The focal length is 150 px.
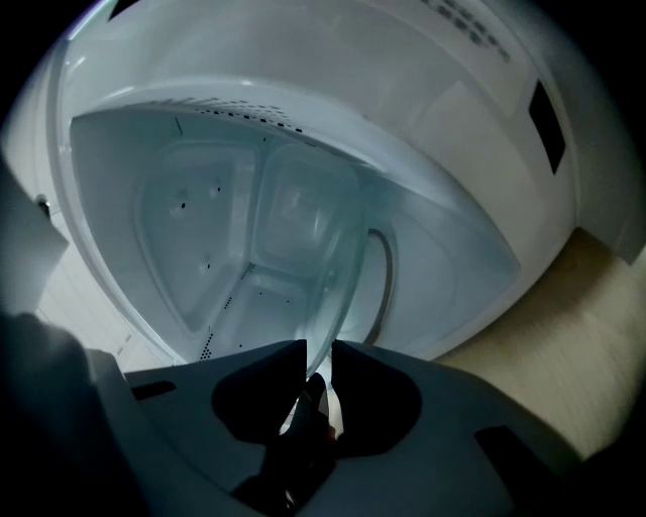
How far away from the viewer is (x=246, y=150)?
0.17m

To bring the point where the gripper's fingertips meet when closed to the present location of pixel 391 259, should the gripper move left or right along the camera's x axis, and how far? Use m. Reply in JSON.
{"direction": "right", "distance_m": 0.069}

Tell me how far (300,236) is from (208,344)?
25.5 centimetres

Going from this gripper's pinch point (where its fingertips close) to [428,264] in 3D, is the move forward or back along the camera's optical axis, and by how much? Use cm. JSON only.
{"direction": "back", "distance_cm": 2.1}

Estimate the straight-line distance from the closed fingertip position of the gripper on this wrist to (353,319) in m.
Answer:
0.07

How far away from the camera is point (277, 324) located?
0.28 meters

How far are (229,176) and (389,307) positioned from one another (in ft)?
0.81

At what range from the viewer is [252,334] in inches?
9.74

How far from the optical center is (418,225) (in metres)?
0.10

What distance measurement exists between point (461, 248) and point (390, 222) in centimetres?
7.6

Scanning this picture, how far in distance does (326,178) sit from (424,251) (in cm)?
20.2

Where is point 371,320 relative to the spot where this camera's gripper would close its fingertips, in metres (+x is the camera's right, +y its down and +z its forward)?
(0.053, -0.003, 0.021)

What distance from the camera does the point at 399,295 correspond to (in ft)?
0.34

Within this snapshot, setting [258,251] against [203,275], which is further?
[258,251]

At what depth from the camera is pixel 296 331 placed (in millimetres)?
286

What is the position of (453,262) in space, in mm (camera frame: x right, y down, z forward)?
(73, -2, 67)

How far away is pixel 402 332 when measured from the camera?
91 mm

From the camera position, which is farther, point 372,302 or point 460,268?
point 372,302

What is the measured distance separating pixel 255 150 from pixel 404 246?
235 millimetres

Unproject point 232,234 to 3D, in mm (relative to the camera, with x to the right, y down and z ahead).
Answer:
(-159, -55, 254)

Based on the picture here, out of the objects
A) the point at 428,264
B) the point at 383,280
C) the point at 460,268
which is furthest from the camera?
the point at 383,280

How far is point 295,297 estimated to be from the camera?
1.144 ft

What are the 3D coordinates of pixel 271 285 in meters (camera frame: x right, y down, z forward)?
(-0.115, 0.048, 0.349)

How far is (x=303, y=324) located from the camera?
30.0cm

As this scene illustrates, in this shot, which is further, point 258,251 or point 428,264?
point 258,251

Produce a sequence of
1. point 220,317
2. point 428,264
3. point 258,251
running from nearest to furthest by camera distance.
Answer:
point 428,264, point 220,317, point 258,251

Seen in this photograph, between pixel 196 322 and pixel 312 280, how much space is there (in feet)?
0.80
